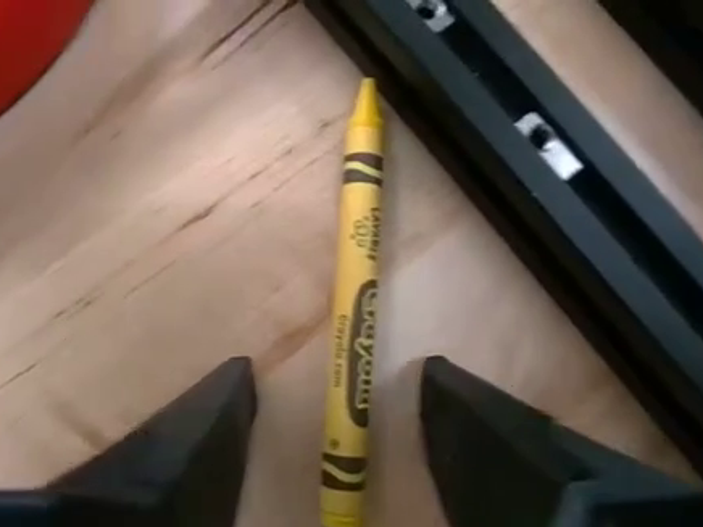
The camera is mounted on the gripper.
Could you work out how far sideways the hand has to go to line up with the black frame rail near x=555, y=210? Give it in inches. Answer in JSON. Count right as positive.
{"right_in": 1.5}
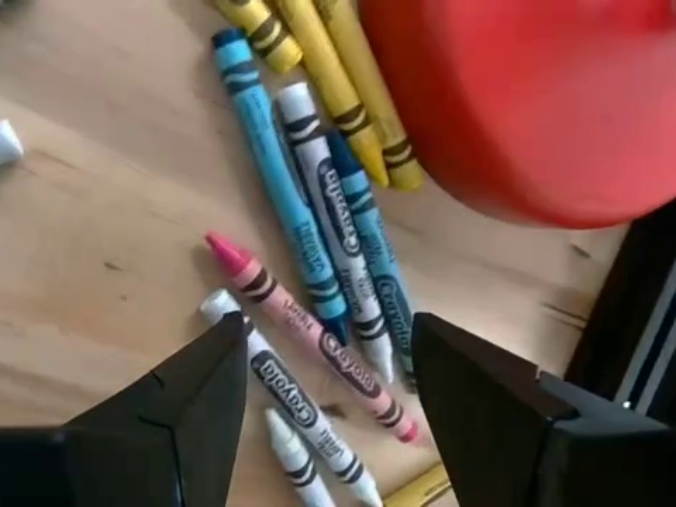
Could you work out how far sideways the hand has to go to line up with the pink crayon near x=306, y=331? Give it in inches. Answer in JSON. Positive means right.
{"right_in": -0.3}
